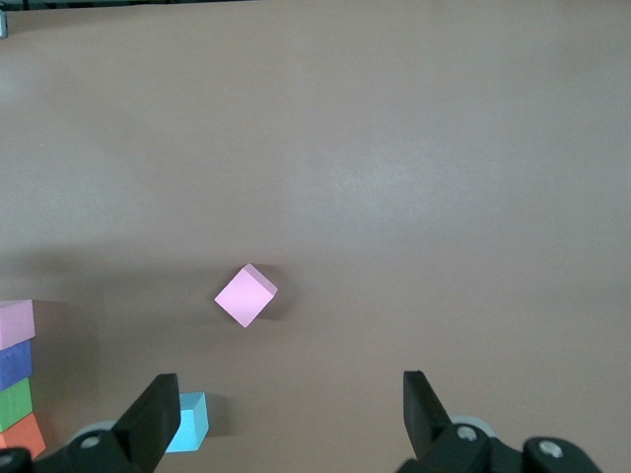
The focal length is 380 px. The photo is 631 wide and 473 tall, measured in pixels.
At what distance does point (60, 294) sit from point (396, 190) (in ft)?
1.792

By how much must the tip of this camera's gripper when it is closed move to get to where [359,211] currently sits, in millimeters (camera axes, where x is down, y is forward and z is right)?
(-100, 415, 74)

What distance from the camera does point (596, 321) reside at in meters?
0.584

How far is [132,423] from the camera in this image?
113mm

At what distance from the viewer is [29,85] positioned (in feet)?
1.884

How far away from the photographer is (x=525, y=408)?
594 millimetres

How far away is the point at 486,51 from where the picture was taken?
1.848 ft

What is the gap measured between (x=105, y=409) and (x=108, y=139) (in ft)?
1.393

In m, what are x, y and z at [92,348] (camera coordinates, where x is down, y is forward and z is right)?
(0.174, 0.596, -0.356)

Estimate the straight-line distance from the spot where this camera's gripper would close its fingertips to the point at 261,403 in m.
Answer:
0.485

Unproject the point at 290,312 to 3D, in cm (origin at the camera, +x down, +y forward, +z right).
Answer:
(11.5, 58.9, -4.2)

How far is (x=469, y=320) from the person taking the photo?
587 mm

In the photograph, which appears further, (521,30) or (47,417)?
(47,417)

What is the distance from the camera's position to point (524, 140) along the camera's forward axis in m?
0.570

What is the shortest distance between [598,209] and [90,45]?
0.809m

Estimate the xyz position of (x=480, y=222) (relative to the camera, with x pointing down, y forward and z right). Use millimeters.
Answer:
(-24, 578, 247)

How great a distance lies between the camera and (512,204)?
57.6cm

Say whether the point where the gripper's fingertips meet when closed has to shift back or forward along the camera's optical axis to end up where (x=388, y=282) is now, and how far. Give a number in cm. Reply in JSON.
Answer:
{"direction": "forward", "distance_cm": 42.1}

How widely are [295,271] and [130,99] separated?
36.2 centimetres

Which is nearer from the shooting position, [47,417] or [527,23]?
[527,23]

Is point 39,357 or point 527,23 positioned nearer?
point 527,23

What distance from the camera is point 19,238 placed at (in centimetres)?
58.8

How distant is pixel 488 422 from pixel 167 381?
0.608 metres

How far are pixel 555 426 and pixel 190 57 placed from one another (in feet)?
2.630

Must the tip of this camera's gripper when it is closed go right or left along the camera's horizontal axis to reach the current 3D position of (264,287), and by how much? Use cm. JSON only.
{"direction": "left", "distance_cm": 6.3}
